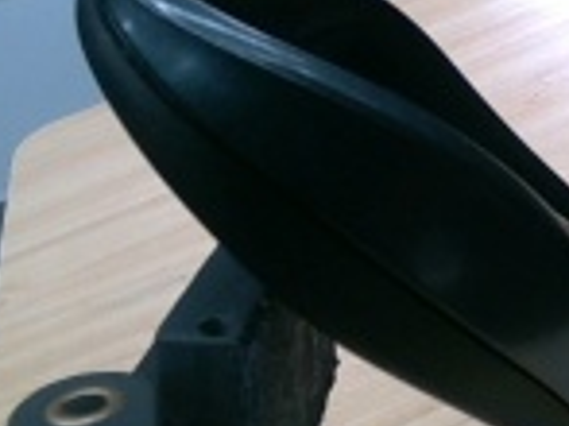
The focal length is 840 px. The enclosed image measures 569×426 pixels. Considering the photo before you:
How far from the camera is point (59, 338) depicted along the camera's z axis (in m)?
0.41

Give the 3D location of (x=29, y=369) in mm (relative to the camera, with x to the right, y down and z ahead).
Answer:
(-109, 69, 402)

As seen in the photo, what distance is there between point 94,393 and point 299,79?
31 millimetres

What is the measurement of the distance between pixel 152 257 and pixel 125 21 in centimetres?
36.0

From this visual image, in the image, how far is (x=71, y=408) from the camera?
7.2 cm

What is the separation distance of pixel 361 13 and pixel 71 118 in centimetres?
49.3

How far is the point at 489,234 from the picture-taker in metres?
0.08

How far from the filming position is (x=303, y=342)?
0.09 metres

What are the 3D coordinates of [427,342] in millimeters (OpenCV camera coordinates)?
(15, 13, 84)

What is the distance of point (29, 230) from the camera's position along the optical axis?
19.34 inches

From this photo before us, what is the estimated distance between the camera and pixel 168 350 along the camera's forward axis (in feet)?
0.25

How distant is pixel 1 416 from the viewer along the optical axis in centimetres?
38.5

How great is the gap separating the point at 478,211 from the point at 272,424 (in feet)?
0.09

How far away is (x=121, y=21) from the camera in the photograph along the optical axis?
0.254ft

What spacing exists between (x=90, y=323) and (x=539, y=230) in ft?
1.16

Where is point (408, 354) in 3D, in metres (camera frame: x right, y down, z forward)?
(0.013, 0.014, 0.085)

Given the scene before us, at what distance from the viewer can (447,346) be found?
8.4 centimetres
